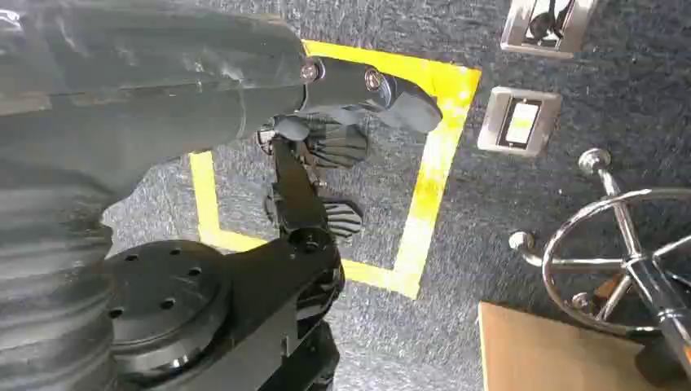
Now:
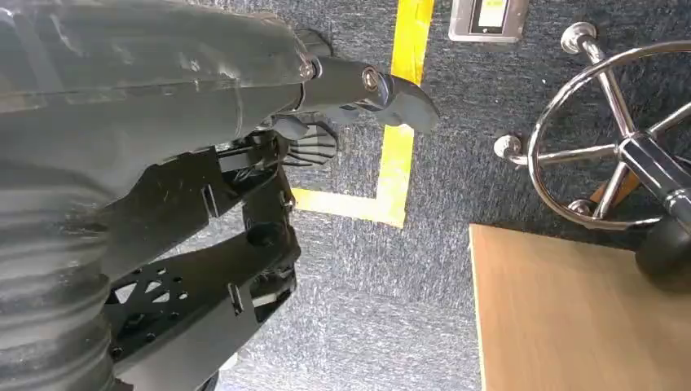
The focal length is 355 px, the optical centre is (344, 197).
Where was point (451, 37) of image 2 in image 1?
[479, 145]
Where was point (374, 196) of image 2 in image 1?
[391, 268]
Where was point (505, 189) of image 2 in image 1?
[515, 276]
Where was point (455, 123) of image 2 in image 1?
[475, 216]
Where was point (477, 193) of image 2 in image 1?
[489, 276]
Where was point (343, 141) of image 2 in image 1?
[368, 218]
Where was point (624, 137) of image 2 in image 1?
[631, 256]
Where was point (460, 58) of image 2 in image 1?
[486, 163]
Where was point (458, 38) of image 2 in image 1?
[485, 147]
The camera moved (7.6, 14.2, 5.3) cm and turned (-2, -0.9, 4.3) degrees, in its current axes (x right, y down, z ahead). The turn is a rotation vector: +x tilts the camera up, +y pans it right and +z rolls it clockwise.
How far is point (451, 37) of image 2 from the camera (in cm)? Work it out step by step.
In image 1: (479, 145)
Lens distortion: small
Without the rotation = (479, 145) rotated by (2, 0.9, -4.3) degrees = (481, 122)
Parallax in y = 122 - 37 = 85 px
Pixels from centre = 122 - 197 = -75 px
Depth = (focal length × move down - pixels from centre × move ahead) / parallax = (355 × 14.2 - (-75) × 5.3) / 85 = (5041 - (-397.5)) / 85 = 5438.5 / 85 = 64.0 cm
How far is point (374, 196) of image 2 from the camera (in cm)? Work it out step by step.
In image 1: (391, 268)
Lens distortion: small
Without the rotation = (391, 268) rotated by (2, 0.9, -4.3) degrees = (401, 251)
Parallax in y = 251 - 196 = 55 px
Pixels from centre = 251 - 197 = 54 px
Depth = (focal length × move down - pixels from centre × move ahead) / parallax = (355 × 14.2 - 54 × 5.3) / 55 = (5041 - 286.2) / 55 = 4754.8 / 55 = 86.5 cm
